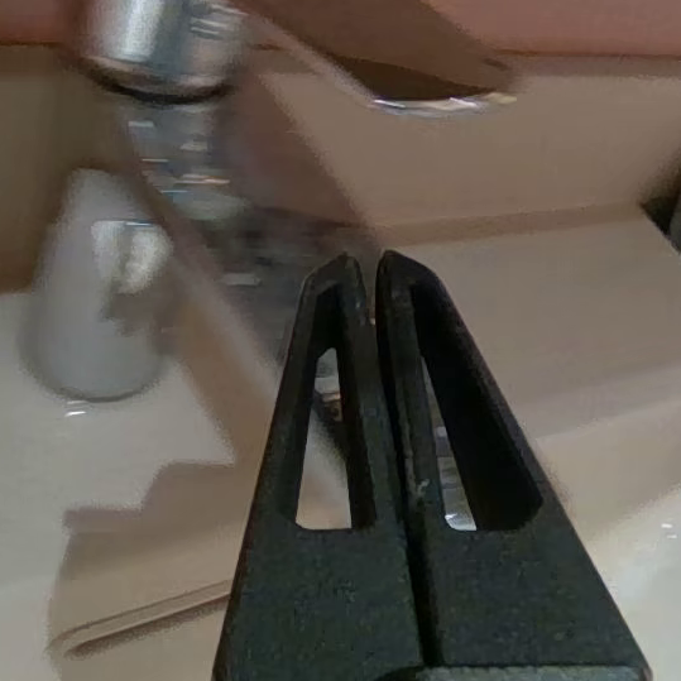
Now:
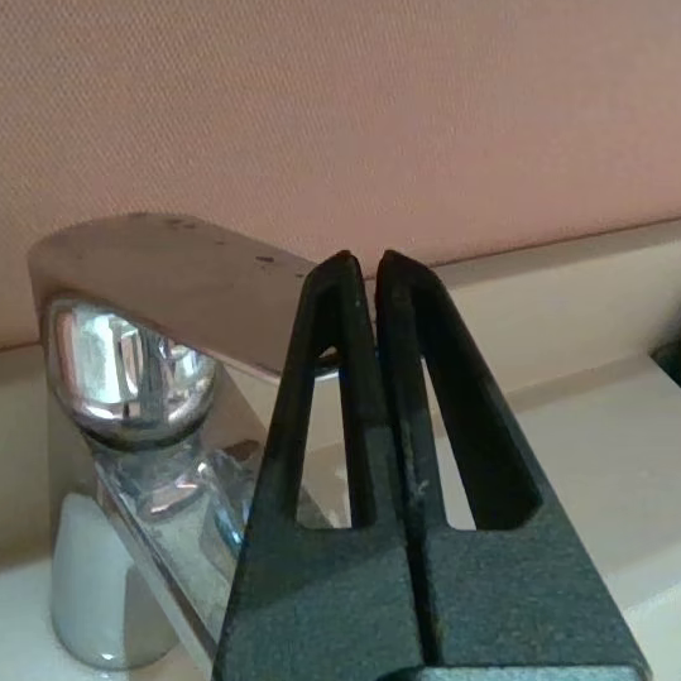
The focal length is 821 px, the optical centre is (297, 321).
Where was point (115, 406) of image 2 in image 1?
[140, 64]
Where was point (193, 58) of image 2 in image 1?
out of view
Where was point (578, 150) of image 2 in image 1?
out of view
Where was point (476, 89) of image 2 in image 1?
out of view
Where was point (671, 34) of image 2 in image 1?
out of view
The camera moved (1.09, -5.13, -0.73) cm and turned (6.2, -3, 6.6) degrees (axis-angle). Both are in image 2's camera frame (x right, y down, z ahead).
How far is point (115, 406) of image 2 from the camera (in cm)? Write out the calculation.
In image 1: (140, 64)
Lens distortion: small
Corrected for the turn = (140, 64) rotated by (-6.2, 3, -6.6) degrees = (165, 177)
Disparity in y = 177 - 406 = -229 px
Pixels from centre = 177 - 321 = -144 px
Depth = (focal length * move down - pixels from centre * move ahead) / disparity = (821 * (-5.13) - (-144) * (-0.73)) / (-229) = (-4211.73 - 105.12) / (-229) = -4316.85 / (-229) = 18.9 cm
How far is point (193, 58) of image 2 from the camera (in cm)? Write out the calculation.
In image 1: out of view, so can't triangulate
Depth: about 21.1 cm
